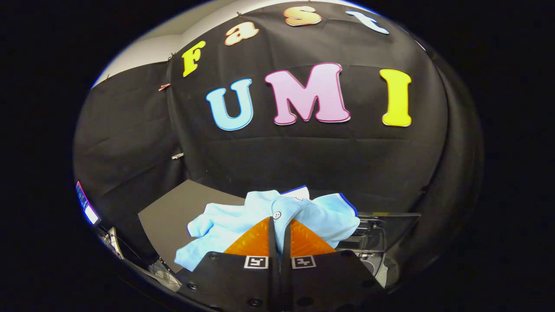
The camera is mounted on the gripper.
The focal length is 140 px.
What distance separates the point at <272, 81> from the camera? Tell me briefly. The camera sees the point at <272, 81> at a depth of 597mm.
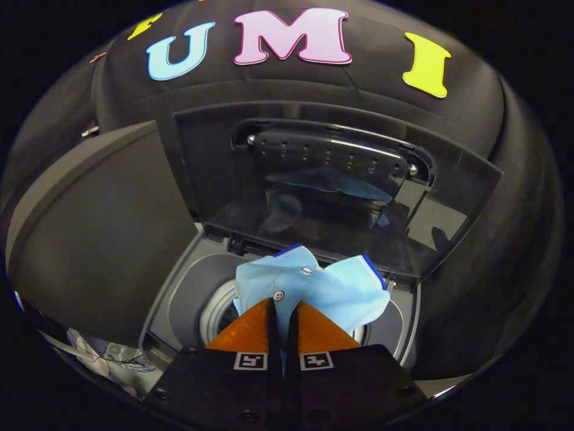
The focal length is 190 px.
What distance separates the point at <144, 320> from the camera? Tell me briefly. The camera sees the point at <144, 320> at a depth of 219mm.
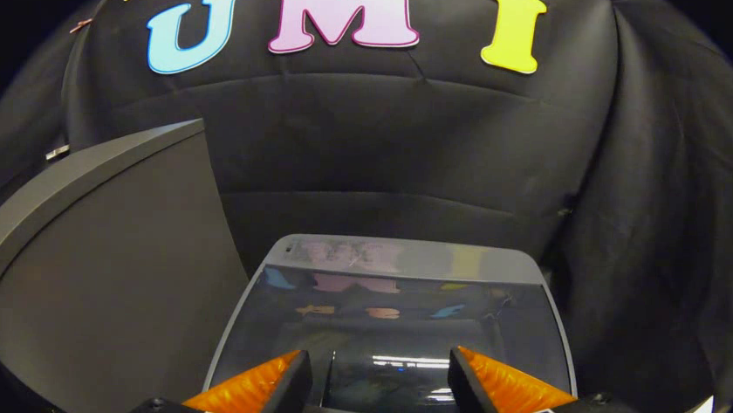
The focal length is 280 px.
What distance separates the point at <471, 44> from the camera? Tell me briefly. The camera sees the point at <471, 44> at a depth of 511mm.
